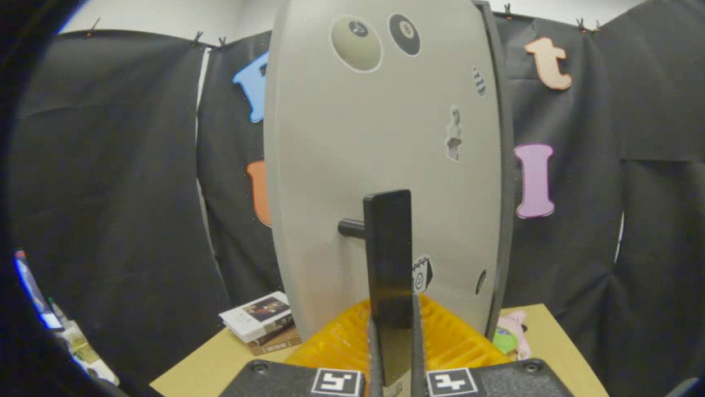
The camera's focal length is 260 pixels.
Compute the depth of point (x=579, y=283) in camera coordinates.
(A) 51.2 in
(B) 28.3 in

B

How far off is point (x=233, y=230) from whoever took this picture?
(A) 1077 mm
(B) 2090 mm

A

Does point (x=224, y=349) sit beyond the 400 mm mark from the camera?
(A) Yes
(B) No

A

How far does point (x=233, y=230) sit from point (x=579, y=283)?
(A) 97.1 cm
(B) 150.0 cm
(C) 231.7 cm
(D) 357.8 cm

B

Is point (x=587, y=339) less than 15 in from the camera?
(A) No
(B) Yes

A

